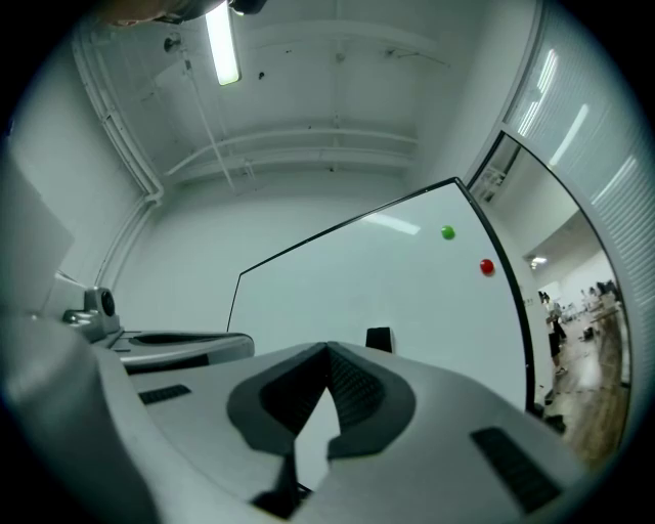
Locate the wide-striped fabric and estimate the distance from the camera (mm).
can't see any wide-striped fabric
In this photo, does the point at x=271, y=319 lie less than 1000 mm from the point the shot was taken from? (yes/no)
yes
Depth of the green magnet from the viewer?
308 mm
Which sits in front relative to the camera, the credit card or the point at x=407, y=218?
credit card not visible
